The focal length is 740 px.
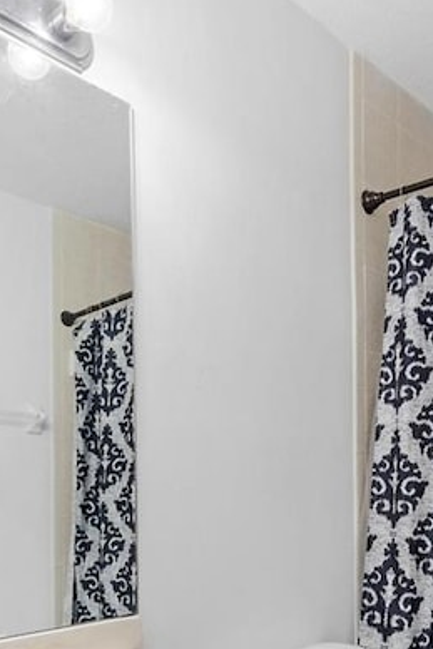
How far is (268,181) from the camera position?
1.83 m

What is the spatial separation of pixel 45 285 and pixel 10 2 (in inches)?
16.9

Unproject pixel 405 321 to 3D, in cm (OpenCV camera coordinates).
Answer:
(50, 0, 200)

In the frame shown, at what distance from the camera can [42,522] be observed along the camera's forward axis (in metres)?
1.23

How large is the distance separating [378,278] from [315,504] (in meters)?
0.70

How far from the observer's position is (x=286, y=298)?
1817 mm

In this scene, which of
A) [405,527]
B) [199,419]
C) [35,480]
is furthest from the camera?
[405,527]

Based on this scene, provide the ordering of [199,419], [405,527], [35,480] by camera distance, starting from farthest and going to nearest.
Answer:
[405,527]
[199,419]
[35,480]

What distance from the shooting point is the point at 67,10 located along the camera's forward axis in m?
1.39

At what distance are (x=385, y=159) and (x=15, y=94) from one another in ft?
3.92

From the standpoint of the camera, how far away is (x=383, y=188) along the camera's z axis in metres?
2.21

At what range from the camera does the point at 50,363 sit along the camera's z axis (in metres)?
1.31

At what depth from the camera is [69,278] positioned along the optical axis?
1.36 meters

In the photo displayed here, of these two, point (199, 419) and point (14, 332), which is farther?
point (199, 419)

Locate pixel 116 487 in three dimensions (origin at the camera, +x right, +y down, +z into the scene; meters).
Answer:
(-0.18, 0.30, 1.33)

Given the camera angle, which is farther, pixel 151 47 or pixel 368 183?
pixel 368 183

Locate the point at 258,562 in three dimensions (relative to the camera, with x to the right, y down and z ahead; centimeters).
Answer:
(9, 53, 158)

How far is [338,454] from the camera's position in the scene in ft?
6.26

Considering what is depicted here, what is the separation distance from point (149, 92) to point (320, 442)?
2.85 feet

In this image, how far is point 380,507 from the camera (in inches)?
74.9

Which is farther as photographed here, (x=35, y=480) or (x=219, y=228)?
(x=219, y=228)

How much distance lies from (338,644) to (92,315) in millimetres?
1000

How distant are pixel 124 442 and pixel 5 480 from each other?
238 millimetres
